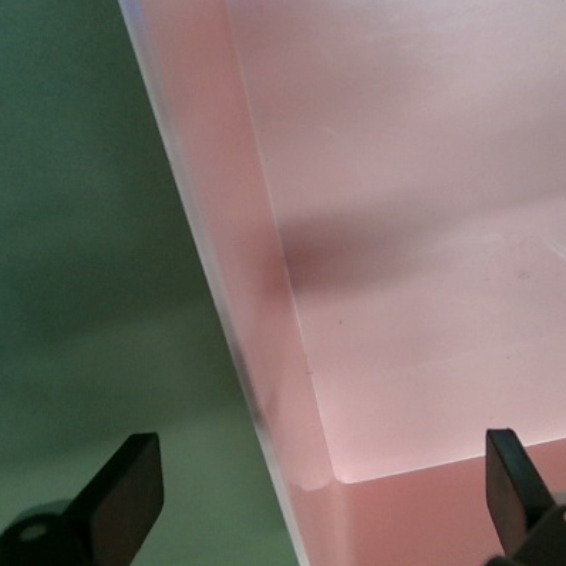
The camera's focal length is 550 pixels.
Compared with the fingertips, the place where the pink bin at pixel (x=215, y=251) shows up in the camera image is higher.
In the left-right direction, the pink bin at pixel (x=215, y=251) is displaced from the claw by 2.5 cm to the left.
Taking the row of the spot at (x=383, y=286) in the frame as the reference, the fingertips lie below it.
